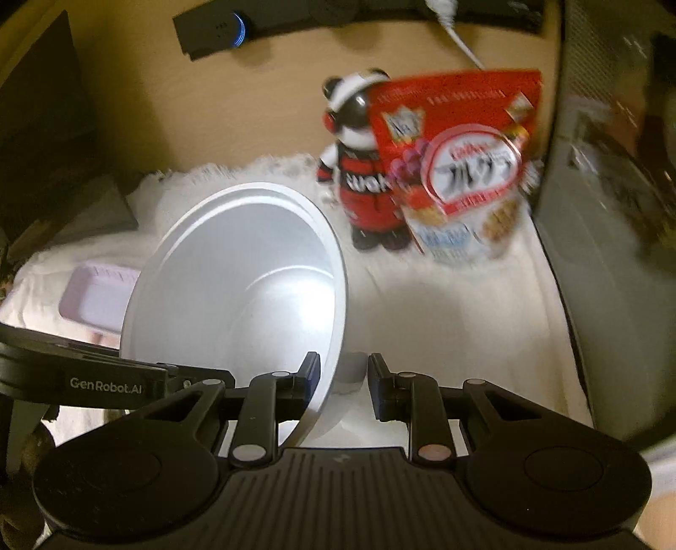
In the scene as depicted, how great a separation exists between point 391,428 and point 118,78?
26.47 inches

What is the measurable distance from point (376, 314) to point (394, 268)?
7.6cm

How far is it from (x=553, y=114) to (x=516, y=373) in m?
0.318

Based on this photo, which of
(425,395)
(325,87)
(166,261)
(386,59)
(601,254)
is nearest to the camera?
(425,395)

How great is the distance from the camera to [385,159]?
1.024 ft

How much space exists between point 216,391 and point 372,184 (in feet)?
1.039

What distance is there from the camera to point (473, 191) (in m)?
0.332

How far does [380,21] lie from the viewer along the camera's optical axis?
295 mm

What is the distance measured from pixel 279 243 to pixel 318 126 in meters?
0.352

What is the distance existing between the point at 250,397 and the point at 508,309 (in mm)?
352

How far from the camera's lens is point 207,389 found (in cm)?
8.0

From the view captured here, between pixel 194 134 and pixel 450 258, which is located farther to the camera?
pixel 194 134

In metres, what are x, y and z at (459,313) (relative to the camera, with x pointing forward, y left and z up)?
(0.358, -0.141, -0.034)

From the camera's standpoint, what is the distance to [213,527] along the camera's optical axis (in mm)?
34

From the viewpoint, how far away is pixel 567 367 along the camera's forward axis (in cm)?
24.9

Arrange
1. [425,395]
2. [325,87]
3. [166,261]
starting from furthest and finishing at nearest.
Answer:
[325,87] → [166,261] → [425,395]

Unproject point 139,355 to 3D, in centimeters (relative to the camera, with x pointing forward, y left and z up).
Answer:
(13.9, 10.8, -3.7)

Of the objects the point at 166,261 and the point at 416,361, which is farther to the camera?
the point at 416,361

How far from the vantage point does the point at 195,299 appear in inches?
6.37

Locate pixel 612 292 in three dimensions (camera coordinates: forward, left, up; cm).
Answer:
(21.2, -25.1, -0.7)

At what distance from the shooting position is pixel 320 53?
0.342 meters

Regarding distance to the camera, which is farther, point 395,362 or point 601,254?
point 395,362

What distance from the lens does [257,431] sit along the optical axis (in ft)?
0.206
